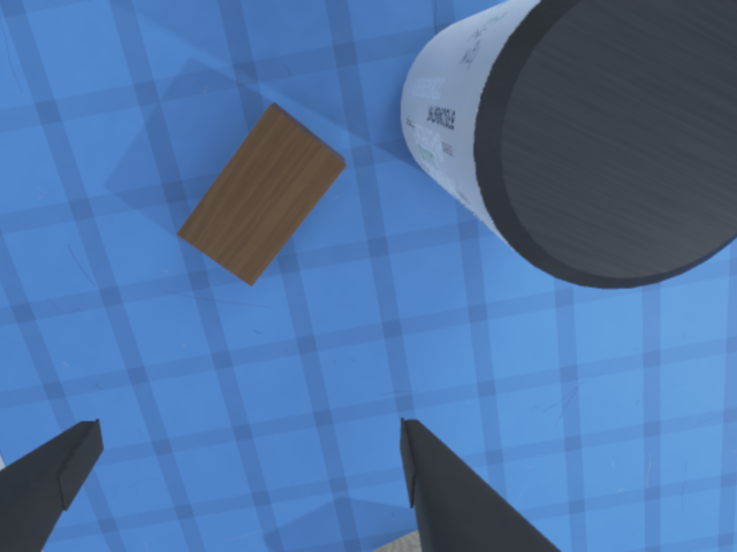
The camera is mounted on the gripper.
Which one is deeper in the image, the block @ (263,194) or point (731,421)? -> Point (731,421) is deeper.
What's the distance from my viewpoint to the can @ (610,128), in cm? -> Estimated at 11.2 centimeters.
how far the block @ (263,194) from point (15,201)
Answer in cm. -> About 10.4 centimeters apart.
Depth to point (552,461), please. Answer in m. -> Somewhere near 0.286 meters.
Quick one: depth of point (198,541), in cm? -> Depth: 28.6 centimeters.
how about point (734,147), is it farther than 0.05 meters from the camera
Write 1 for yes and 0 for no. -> 1
